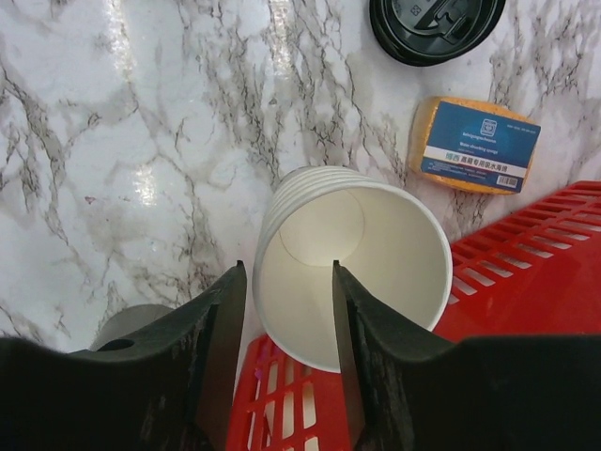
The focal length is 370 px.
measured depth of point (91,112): 0.31m
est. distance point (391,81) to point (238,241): 0.20m
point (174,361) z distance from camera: 0.07m
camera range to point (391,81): 0.33m
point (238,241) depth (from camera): 0.35m
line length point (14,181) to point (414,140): 0.35m
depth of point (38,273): 0.34m
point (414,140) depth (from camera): 0.33m
